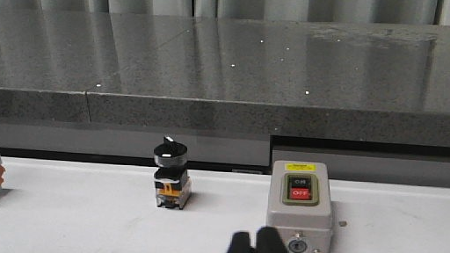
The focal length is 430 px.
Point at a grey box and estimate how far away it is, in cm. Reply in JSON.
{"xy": [298, 208], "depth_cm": 38.3}
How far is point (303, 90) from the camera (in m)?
0.549
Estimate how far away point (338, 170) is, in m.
0.535
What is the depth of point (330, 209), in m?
0.382
